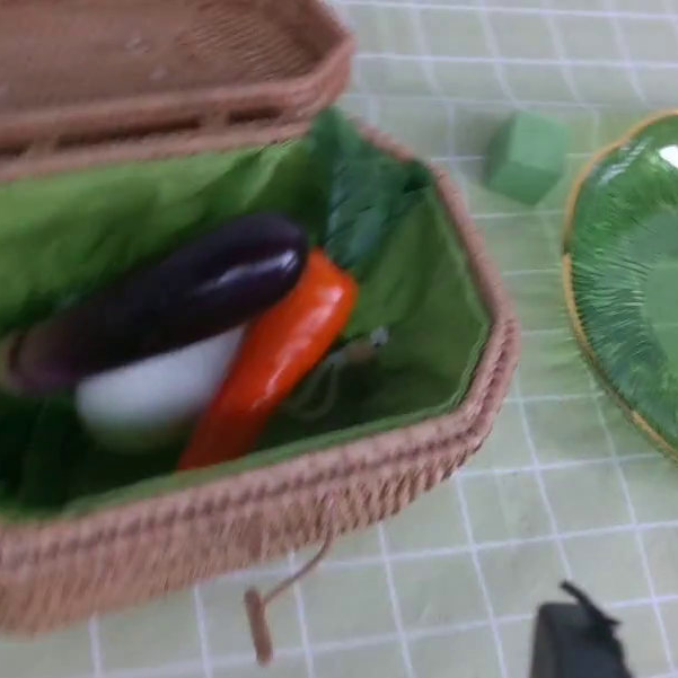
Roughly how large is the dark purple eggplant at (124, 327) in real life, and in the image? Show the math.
Actual size ≈ 14.5 cm
Edges: (4, 388), (306, 237)
Size in the image = √((306 - 4)² + (388 - 237)²) = 338 px
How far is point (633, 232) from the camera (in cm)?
63.3
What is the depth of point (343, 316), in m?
0.447
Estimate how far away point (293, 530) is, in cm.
42.8
